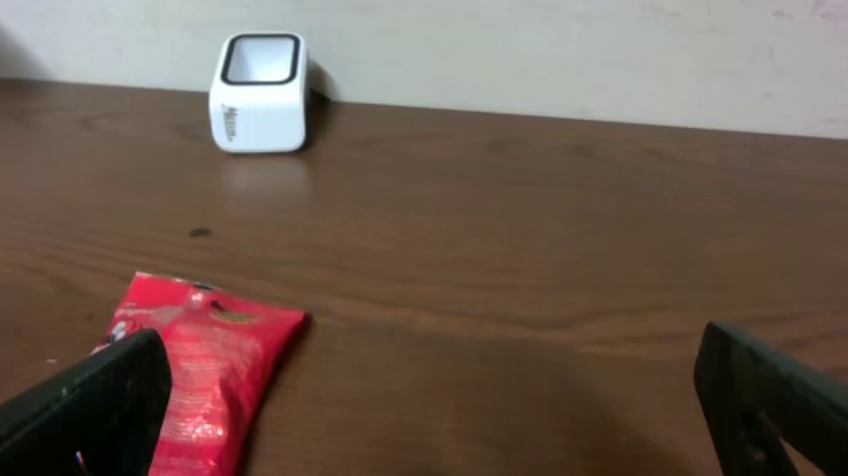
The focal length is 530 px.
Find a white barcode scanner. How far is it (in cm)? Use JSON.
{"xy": [258, 93], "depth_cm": 47.8}
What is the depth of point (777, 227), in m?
0.418
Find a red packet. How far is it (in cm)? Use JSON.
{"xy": [225, 332], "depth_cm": 27.1}
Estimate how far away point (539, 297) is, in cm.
34.4
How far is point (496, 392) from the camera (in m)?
0.280
